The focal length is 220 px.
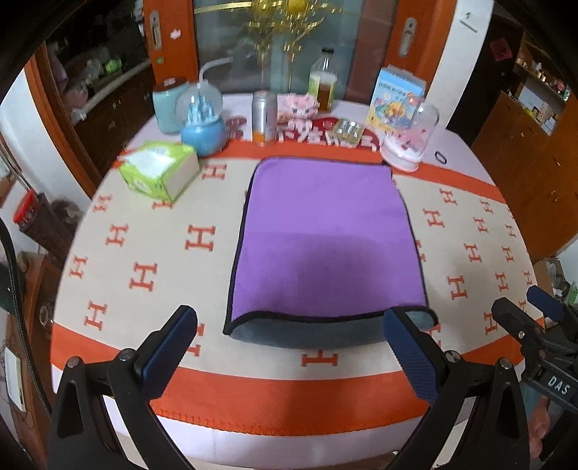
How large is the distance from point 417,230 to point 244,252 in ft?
1.004

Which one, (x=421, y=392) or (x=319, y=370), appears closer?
(x=421, y=392)

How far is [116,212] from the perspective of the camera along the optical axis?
336 mm

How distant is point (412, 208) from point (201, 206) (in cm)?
39.1

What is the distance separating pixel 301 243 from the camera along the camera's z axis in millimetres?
324

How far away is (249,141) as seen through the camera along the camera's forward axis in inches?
17.68

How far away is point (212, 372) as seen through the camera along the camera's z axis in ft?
0.753

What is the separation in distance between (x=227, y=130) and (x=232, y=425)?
1.678ft

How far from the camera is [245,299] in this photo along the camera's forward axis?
277mm

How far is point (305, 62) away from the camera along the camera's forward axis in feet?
1.773

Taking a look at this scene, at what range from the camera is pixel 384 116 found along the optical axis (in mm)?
499

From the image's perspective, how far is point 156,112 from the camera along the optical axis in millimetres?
405

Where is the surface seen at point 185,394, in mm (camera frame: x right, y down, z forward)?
(-128, 187, 210)

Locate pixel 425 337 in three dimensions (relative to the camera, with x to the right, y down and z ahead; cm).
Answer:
(6.1, 4.1, 7.9)

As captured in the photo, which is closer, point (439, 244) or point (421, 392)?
point (421, 392)

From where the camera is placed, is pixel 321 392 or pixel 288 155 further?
pixel 288 155

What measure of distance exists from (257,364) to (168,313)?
13.6cm
